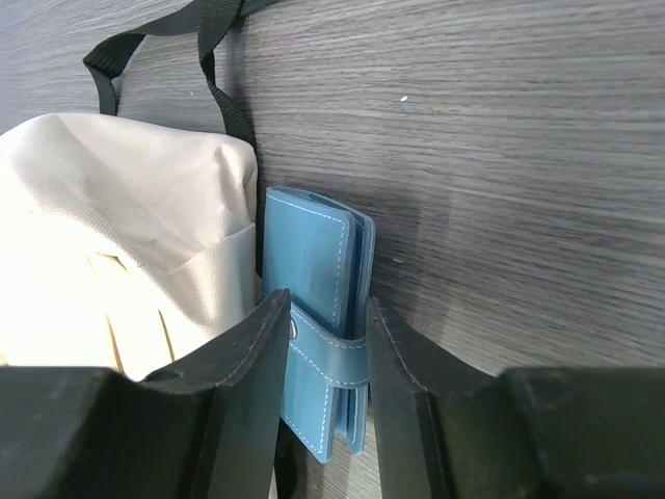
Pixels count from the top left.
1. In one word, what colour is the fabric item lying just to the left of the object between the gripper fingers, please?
Cream
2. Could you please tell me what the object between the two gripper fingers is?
A blue wallet
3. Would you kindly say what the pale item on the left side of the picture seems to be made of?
It seems to be made of woven fabric.
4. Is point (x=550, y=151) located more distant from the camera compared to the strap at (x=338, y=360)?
Nope
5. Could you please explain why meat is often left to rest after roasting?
Resting helps the meat hold on to its juices when it is cut.
